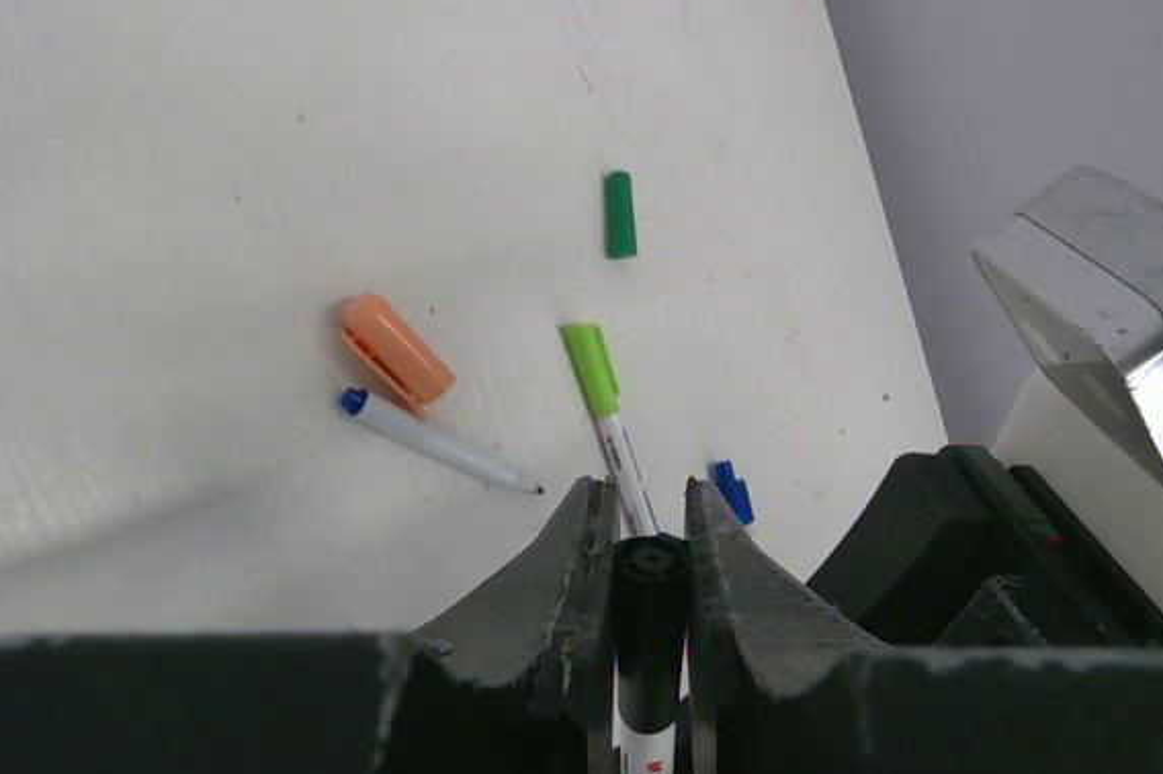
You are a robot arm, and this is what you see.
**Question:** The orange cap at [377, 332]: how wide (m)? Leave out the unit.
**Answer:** 0.017

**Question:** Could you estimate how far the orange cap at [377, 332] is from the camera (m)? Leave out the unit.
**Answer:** 0.256

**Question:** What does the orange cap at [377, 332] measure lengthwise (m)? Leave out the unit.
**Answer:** 0.042

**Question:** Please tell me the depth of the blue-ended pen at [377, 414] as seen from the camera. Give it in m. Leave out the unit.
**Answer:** 0.263

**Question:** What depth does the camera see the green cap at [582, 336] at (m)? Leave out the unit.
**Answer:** 0.337

